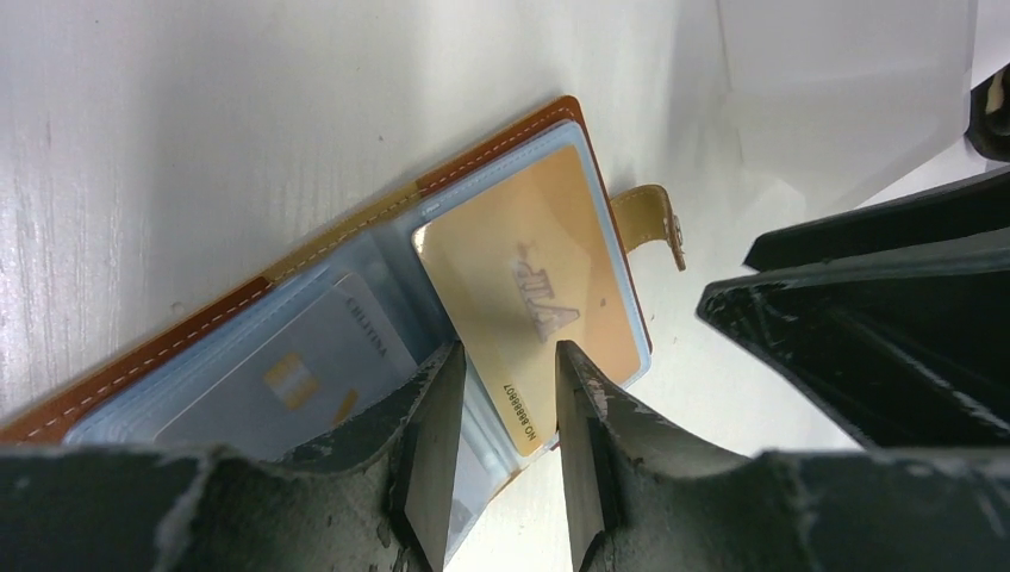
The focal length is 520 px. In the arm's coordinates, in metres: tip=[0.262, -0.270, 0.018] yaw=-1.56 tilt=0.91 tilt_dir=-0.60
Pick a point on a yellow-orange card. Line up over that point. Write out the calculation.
Yellow-orange card: pixel (513, 253)
Where the gripper would land: (505, 351)
Offset right in the image ≈ 0.002 m
Offset up in the image ≈ 0.028 m
Image right, in the arm's axes = (cos(yaw), sin(yaw)) = (cos(-1.56), sin(-1.56)) = (0.011, -1.000)
Image up, in the arm's axes = (-sin(yaw), cos(yaw)) = (1.000, 0.011)
Move = offset right · image right + offset up · image up = 0.002 · (0.011, -1.000) + 0.028 · (1.000, 0.011) = (0.028, -0.002) m
Goal = tip + move = (0.262, -0.270) + (0.028, -0.002) = (0.290, -0.272) m
Length of the move = √(0.028² + (-0.002)²) = 0.028 m
Already lined up (within 0.02 m)? 0.028 ≥ 0.02, so no
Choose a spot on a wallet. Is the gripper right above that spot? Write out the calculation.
Wallet: pixel (478, 259)
Where the gripper would land: (505, 351)
Offset right in the image ≈ -0.010 m
Offset up in the image ≈ 0.027 m
Image right, in the arm's axes = (cos(yaw), sin(yaw)) = (cos(-1.56), sin(-1.56)) = (0.011, -1.000)
Image up, in the arm's axes = (-sin(yaw), cos(yaw)) = (1.000, 0.011)
Move = offset right · image right + offset up · image up = -0.010 · (0.011, -1.000) + 0.027 · (1.000, 0.011) = (0.027, 0.010) m
Goal = tip + move = (0.262, -0.270) + (0.027, 0.010) = (0.289, -0.260) m
Length of the move = √(0.027² + 0.010²) = 0.029 m
Lined up (within 0.02 m)? 0.029 ≥ 0.02, so no
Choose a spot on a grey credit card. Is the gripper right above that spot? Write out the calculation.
Grey credit card: pixel (331, 364)
Where the gripper would land: (505, 351)
Offset right in the image ≈ -0.050 m
Offset up in the image ≈ 0.007 m, ignoring height (the point only appears below the landing spot because of the viewpoint)
Image right, in the arm's axes = (cos(yaw), sin(yaw)) = (cos(-1.56), sin(-1.56)) = (0.011, -1.000)
Image up, in the arm's axes = (-sin(yaw), cos(yaw)) = (1.000, 0.011)
Move = offset right · image right + offset up · image up = -0.050 · (0.011, -1.000) + 0.007 · (1.000, 0.011) = (0.006, 0.050) m
Goal = tip + move = (0.262, -0.270) + (0.006, 0.050) = (0.268, -0.220) m
Length of the move = √(0.006² + 0.050²) = 0.050 m
Lined up (within 0.02 m)? 0.050 ≥ 0.02, so no
